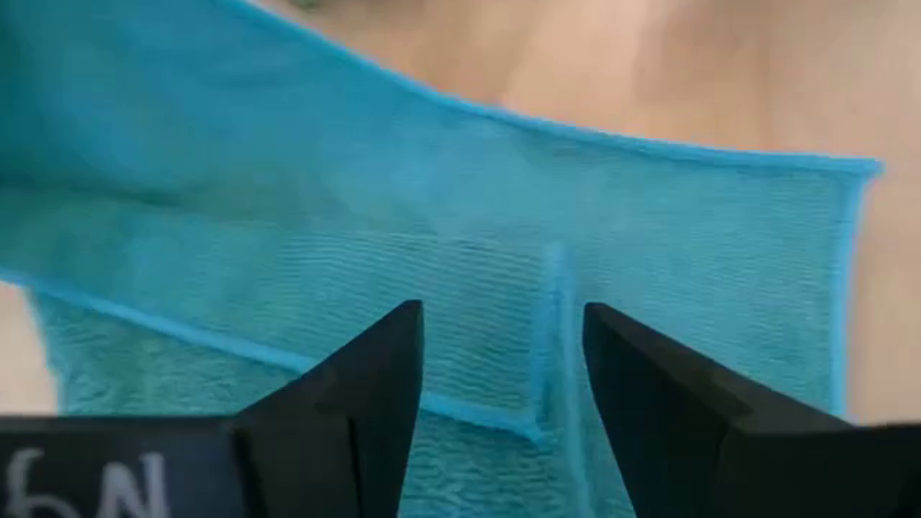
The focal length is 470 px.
<question>What's the horizontal offset of the blue towel at 253,192 from the tool tip in this view? Use a full sentence.</question>
<answer>Measured sideways from the fingers, the position of the blue towel at 253,192 is 8.7 centimetres to the left.</answer>
<question>Give the up/down error between the gripper's forward axis and the blue towel at 253,192, measured in the wrist camera view. Use a full sentence.</question>
<answer>In the gripper's frame, the blue towel at 253,192 sits relative to its pointing line, up or down, at 1.9 centimetres up.</answer>
<question>How far back from the lens is the blue towel at 253,192? Use a full sentence.</question>
<answer>The camera is separated from the blue towel at 253,192 by 17.0 centimetres.</answer>
